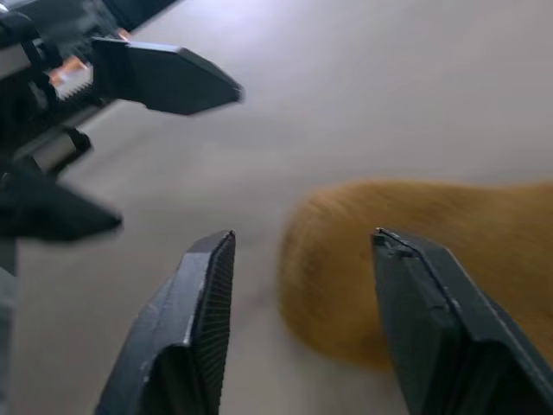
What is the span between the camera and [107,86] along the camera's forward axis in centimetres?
16.4

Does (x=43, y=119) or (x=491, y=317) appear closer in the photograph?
(x=491, y=317)

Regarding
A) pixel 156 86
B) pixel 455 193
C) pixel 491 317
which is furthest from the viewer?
pixel 156 86

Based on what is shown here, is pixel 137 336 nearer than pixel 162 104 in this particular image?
Yes

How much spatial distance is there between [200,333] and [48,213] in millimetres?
75

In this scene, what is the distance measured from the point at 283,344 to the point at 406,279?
0.168 feet

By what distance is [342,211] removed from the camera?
0.123m

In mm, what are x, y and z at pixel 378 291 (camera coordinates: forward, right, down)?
(91, 29, 23)

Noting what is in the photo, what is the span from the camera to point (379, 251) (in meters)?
0.091

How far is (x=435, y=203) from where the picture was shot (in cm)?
11.7

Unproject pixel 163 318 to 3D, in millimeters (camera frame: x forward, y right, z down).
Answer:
(63, -20, 21)

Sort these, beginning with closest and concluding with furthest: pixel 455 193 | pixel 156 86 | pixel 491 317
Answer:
pixel 491 317
pixel 455 193
pixel 156 86

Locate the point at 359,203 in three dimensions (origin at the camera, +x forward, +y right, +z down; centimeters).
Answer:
(12.4, 3.2, -0.1)

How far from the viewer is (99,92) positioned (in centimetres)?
16.7

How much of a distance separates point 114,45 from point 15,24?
0.035 meters

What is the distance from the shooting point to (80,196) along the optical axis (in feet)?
0.351

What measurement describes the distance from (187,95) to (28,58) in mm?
66

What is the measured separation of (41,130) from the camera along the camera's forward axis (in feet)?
0.501

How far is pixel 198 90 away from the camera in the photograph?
14.5 centimetres

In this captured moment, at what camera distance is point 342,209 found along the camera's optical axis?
123 millimetres

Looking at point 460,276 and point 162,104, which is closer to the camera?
point 460,276

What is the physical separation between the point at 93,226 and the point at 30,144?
0.074 meters
